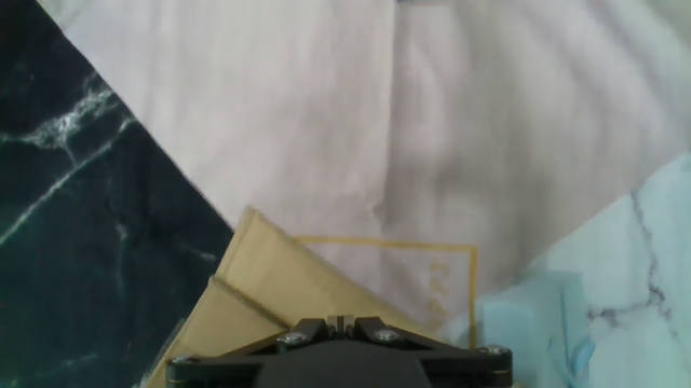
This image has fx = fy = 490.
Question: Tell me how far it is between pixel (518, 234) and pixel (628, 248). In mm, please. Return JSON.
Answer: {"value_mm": 95}

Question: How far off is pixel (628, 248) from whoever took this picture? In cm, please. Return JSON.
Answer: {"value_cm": 42.8}

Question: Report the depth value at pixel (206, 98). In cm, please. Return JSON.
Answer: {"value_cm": 45.0}

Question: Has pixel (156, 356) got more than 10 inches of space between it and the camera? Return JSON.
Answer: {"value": true}

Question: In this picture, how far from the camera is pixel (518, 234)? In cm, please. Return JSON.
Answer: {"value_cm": 43.2}

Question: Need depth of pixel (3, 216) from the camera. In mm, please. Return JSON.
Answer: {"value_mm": 452}

